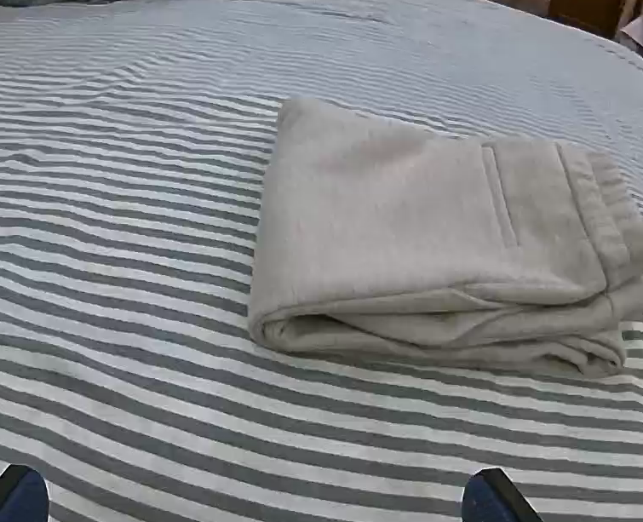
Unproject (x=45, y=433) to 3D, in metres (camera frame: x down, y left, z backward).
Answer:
(0.093, 0.151, -0.250)

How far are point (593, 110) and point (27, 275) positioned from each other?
84.9cm

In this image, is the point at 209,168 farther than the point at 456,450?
Yes

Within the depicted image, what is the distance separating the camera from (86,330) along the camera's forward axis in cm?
29.8

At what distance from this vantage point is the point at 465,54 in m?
0.845

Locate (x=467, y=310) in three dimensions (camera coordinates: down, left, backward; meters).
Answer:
(0.028, -0.089, -0.310)

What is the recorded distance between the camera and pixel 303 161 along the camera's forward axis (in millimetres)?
377

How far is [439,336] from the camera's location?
312 mm

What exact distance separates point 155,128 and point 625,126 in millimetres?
738

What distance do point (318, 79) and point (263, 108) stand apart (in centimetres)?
12.2

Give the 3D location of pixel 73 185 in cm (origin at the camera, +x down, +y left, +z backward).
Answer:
(-6.8, 20.5, -40.6)

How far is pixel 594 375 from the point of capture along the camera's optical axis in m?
0.336

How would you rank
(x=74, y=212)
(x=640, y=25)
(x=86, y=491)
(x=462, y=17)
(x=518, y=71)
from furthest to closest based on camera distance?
(x=640, y=25), (x=462, y=17), (x=518, y=71), (x=74, y=212), (x=86, y=491)

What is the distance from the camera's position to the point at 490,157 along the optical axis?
0.386 metres

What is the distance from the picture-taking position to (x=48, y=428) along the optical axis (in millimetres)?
252

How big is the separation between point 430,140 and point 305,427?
9.56 inches

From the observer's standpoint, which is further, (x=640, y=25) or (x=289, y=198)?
(x=640, y=25)

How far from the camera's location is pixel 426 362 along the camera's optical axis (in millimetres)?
323

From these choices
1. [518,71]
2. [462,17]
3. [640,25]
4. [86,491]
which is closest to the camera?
[86,491]

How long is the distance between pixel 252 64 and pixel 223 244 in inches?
14.62

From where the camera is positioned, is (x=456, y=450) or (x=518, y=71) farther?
(x=518, y=71)

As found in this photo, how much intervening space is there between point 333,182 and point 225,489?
213 millimetres

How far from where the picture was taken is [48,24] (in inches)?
29.87
